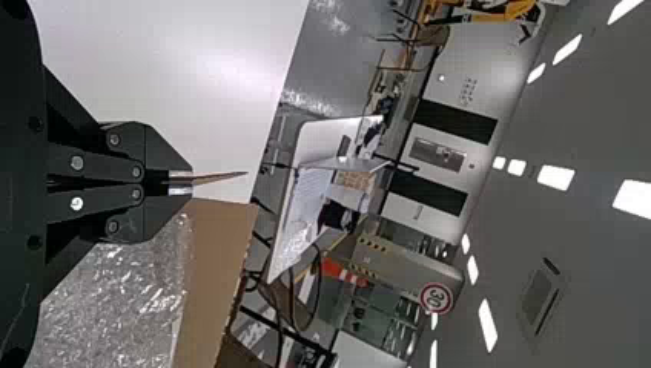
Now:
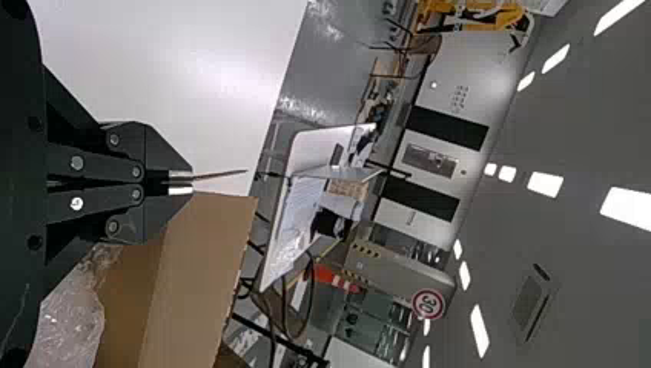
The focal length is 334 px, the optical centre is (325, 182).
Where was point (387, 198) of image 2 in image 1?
[394, 192]
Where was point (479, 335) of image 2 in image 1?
[487, 329]
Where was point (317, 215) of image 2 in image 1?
[324, 207]
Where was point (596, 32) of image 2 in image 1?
[610, 22]
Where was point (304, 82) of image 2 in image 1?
[310, 75]
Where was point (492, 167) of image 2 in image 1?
[500, 161]
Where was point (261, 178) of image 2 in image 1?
[268, 170]
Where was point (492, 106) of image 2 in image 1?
[500, 99]
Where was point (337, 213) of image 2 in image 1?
[344, 206]
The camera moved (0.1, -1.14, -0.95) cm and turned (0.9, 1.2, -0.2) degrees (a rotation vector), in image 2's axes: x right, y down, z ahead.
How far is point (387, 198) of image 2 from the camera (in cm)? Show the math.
In image 1: (394, 192)
Lens distortion: small
With the camera's turn undone = (394, 192) rotated by (-0.9, -1.2, 0.2) degrees = (387, 197)
Shift in y = 197 - 198 = -1 px, too small to triangulate
Depth by eye ≈ 1034.1 cm
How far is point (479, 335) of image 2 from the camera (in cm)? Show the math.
In image 1: (487, 329)
Lens distortion: small
With the camera's turn undone = (487, 329) rotated by (-0.9, -1.2, 0.2) degrees = (479, 334)
Shift in y = 334 - 335 = -1 px, too small to triangulate
Depth by eye ≈ 486.0 cm
